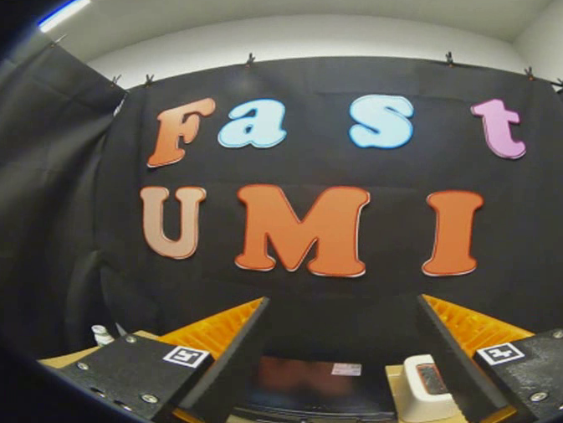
In the real scene, the point at (348, 105) and the point at (396, 147) are separated by 22 cm, point to point.
The distance between the camera and the point at (509, 290) comes out to 55 cm.
The depth of the point at (396, 147) is 70 cm.
The picture puts the point at (347, 222) at a depth of 71 cm.
Of the point at (129, 162) and the point at (348, 105), the one sitting further away is the point at (129, 162).
Straight-line distance, the point at (129, 162) to the point at (553, 98): 172 cm.
